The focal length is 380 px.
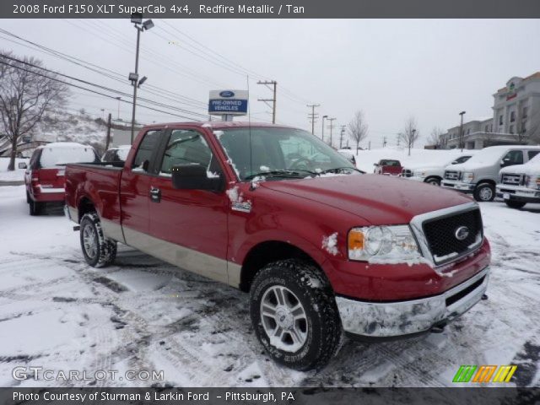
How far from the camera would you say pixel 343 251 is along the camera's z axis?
8.07ft

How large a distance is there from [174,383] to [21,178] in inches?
994

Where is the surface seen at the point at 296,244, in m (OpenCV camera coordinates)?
(0.19, 0.30, 2.69)

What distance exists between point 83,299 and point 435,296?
3601 millimetres

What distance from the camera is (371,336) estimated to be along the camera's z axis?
2438mm

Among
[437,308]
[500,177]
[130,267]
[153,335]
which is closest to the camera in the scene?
[437,308]

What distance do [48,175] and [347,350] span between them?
893 centimetres

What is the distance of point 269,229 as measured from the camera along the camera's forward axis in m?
2.86

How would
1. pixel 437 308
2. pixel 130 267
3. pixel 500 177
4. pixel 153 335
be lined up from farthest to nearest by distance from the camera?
pixel 500 177 > pixel 130 267 > pixel 153 335 > pixel 437 308

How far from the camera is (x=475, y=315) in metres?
3.84

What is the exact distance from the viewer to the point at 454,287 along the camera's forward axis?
8.59 ft

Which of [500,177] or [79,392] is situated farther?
[500,177]

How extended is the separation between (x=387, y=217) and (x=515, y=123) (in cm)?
7019

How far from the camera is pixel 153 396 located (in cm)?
255

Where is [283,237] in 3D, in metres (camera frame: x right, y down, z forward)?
(0.10, 0.26, 2.77)

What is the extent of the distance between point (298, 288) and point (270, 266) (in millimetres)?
362

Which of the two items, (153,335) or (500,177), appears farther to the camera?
(500,177)

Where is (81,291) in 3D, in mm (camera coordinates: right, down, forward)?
(-2206, 1042, 4418)

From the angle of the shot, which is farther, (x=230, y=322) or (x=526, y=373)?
(x=230, y=322)

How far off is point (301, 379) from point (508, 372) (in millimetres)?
1572

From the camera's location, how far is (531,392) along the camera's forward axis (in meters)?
2.61

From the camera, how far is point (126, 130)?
62.9 meters

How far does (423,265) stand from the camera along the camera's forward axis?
245 centimetres
